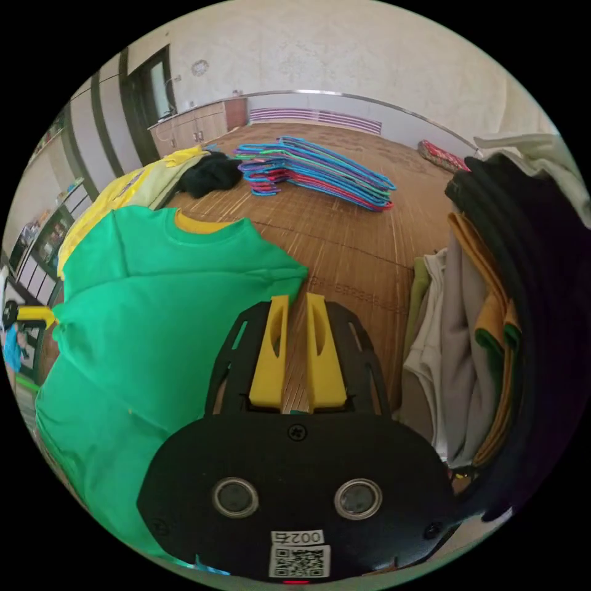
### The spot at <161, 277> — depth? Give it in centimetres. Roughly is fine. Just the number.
25

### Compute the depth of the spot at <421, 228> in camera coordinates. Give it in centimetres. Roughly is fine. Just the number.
39

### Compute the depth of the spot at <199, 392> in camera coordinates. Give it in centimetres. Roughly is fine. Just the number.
17

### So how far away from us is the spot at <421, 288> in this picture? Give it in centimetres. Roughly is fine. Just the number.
25

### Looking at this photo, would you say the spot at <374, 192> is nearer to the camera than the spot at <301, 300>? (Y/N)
N

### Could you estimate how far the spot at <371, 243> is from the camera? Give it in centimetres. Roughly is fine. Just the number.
33

